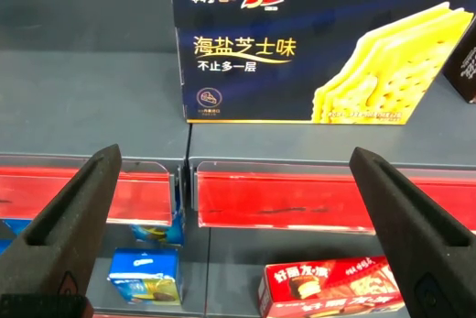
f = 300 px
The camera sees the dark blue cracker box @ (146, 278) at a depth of 0.44 m.
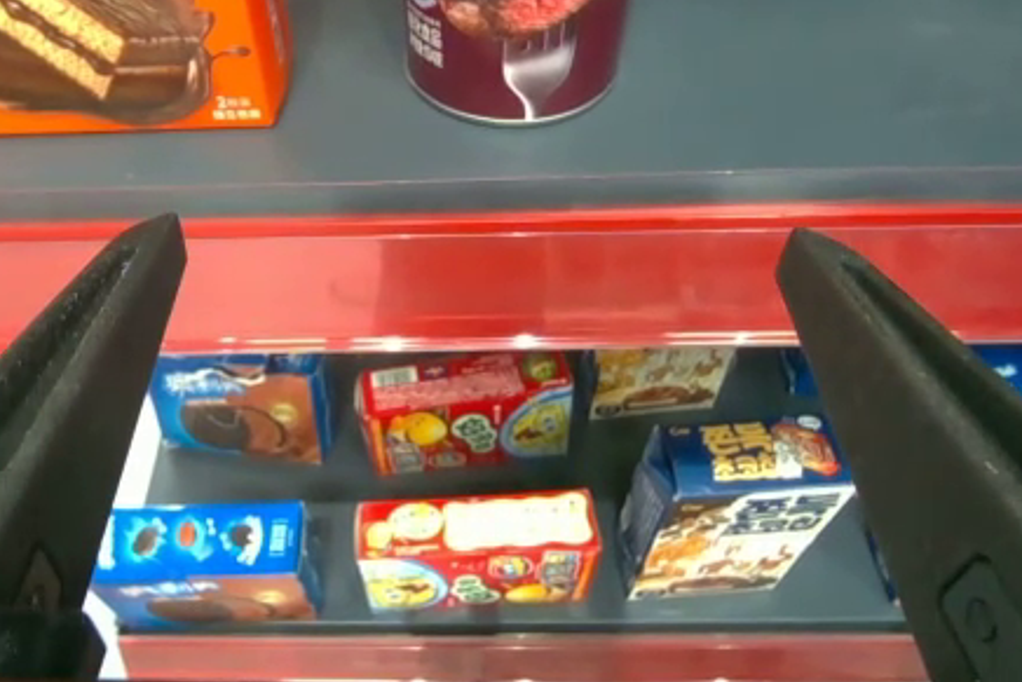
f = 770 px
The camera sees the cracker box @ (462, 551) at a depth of 0.47 m.
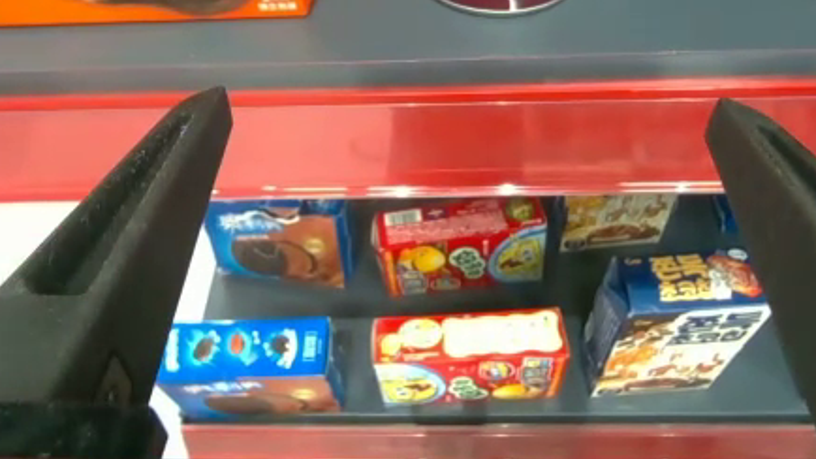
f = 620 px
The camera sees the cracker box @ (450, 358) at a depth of 0.47 m.
